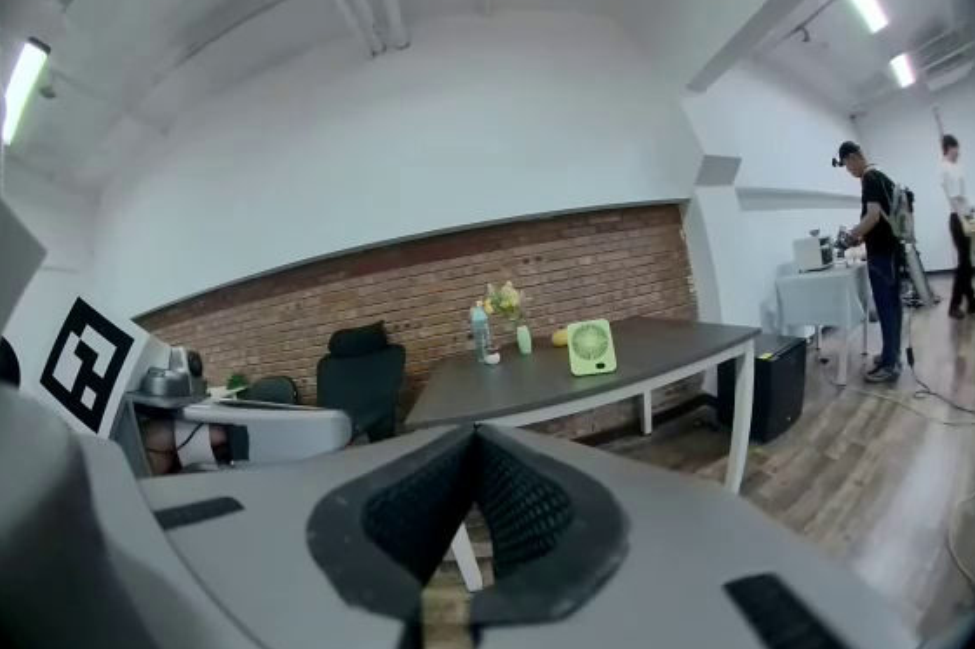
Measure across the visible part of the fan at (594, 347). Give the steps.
Real size ≈ 13.7 cm
Edge pixels: (568, 350), (613, 345)
Apparent size = √((613 − 568)² + (350 − 345)²) = 45 px
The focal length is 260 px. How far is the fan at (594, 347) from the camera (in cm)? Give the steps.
Distance from the camera = focal length × real size / apparent size = 260 × 13.7 / 45 = 79.2 cm
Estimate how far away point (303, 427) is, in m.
0.12
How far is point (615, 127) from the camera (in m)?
1.34
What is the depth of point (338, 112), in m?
1.26
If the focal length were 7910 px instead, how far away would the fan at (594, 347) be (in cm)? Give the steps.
Distance from the camera = focal length × real size / apparent size = 7910 × 13.7 / 45 = 2408.2 cm
